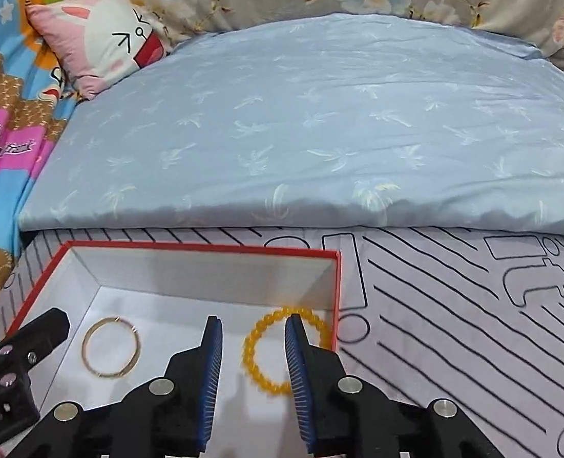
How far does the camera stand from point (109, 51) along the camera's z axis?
65.3 cm

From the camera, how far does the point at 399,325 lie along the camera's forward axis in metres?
0.211

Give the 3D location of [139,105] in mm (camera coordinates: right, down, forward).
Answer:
(-260, -237, 520)

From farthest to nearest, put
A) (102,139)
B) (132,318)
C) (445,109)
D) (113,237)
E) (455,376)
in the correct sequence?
(102,139) > (445,109) > (113,237) > (132,318) > (455,376)

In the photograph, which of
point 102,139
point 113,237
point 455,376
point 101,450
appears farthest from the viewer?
point 102,139

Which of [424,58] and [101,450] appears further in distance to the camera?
[424,58]

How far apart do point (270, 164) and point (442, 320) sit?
21.4 centimetres

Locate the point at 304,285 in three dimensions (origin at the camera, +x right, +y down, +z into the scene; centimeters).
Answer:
(1.5, 3.8, 21.2)

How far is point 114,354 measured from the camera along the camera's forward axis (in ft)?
0.707

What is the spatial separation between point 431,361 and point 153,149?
379 mm

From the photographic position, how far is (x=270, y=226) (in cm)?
28.6

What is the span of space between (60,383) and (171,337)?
113 mm

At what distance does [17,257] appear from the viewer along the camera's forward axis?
12.97 inches

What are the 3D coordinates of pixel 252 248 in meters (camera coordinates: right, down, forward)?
(-0.018, 0.012, 0.200)

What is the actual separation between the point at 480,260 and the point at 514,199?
0.076 meters

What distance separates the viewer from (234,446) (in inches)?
6.40

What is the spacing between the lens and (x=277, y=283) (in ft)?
0.709

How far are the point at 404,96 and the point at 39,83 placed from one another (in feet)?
2.521

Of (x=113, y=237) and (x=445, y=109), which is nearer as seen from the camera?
(x=113, y=237)

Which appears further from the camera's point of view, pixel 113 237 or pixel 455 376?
pixel 113 237

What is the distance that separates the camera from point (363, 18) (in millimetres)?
760

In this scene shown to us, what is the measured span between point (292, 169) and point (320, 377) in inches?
9.52

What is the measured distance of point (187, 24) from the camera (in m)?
0.837
